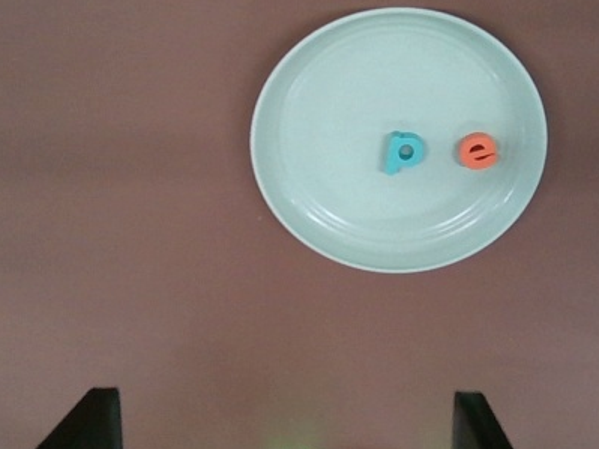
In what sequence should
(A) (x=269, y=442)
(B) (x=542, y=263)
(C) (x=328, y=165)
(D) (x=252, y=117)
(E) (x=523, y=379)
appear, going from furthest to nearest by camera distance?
(A) (x=269, y=442)
(E) (x=523, y=379)
(B) (x=542, y=263)
(C) (x=328, y=165)
(D) (x=252, y=117)

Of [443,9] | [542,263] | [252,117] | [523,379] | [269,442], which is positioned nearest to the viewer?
[443,9]

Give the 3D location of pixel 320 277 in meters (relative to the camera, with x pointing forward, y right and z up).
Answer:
(0.487, 0.018, -0.043)

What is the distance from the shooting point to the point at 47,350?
0.584 m

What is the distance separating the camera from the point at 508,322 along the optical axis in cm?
48.7

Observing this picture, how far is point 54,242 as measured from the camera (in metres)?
0.504

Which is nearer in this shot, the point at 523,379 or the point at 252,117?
the point at 252,117

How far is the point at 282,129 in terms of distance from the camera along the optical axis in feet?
1.332

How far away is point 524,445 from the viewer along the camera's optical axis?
0.571 m

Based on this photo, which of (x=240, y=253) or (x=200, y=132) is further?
(x=240, y=253)

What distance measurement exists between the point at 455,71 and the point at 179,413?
441mm

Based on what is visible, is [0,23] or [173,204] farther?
[173,204]

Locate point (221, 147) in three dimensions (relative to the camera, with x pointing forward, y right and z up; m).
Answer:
(0.431, -0.057, 0.057)

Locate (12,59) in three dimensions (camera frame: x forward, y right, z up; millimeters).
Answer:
(413, -202, 117)

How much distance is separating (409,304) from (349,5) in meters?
0.251

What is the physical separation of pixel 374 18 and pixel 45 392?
1.664ft

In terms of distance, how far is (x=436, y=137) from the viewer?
0.399 metres

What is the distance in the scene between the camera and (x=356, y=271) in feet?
1.568

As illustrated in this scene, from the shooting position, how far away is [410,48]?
0.366 metres

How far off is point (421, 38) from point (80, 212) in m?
0.303

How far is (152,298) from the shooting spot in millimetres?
525

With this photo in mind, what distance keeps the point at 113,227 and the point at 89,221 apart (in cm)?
2.0

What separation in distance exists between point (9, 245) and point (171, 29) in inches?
10.05
